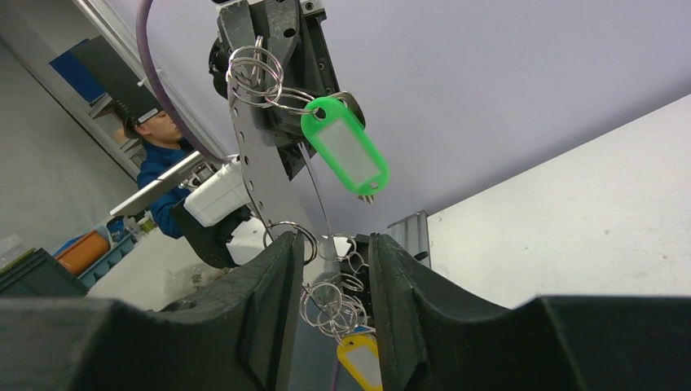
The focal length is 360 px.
How about the green tag at x=334, y=129, does it exceed 9 mm across? Write 1 for yes and 0 for no.
1
What is the length of the green tag at x=334, y=129 at its widest or tallest, whichever is longer?
I make the green tag at x=334, y=129 about 47 mm.
